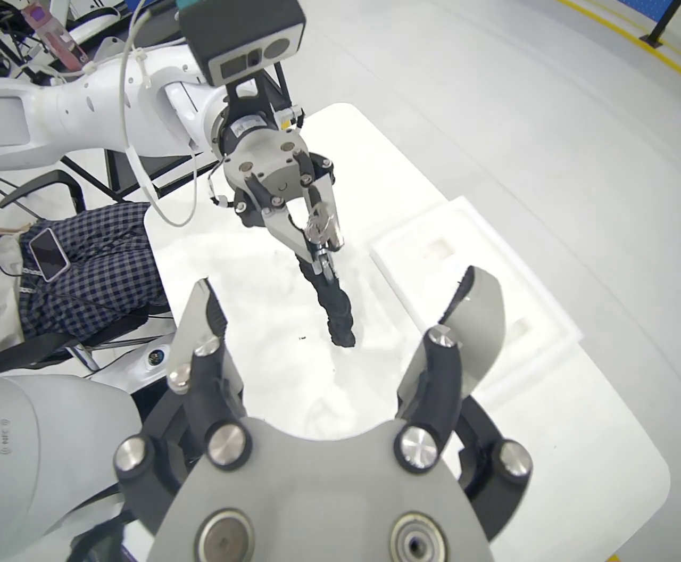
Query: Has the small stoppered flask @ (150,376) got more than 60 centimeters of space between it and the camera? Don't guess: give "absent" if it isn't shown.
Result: absent
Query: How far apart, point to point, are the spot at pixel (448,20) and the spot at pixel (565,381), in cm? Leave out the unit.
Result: 255
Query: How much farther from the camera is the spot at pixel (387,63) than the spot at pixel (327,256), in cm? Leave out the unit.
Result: 147
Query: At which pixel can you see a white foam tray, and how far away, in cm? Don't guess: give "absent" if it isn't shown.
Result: (468,256), 44 centimeters
